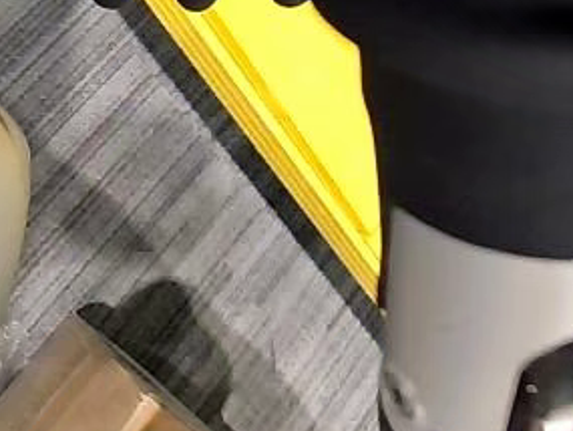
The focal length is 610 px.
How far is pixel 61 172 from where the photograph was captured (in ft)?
2.080

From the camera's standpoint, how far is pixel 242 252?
0.793 metres

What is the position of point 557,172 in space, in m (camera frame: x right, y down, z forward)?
(0.028, -0.005, 0.069)

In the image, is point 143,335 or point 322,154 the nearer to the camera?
point 322,154

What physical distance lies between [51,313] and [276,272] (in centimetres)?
30.4

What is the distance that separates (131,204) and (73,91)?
148 mm

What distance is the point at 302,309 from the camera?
865 millimetres

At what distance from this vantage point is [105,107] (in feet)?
2.144

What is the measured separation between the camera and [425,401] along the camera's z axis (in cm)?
10.9

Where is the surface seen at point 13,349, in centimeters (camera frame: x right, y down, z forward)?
(-28.4, 13.9, 60.9)

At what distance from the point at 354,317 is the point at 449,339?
0.840 metres

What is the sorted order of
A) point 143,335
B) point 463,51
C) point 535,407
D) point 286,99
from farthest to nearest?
point 143,335 > point 286,99 > point 535,407 > point 463,51

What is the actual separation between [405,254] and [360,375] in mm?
890

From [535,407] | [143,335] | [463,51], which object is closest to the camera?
[463,51]

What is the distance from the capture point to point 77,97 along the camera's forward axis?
2.078 ft

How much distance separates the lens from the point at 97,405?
56.5cm

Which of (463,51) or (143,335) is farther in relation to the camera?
(143,335)

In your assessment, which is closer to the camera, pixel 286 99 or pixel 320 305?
pixel 286 99

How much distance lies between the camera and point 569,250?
0.254ft

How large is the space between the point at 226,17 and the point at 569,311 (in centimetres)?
38.7

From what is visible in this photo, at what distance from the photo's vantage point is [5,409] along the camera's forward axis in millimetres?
593

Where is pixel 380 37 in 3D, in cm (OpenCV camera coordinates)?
(1.0, -1.9, 6.6)

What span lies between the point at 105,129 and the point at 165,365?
0.301 m
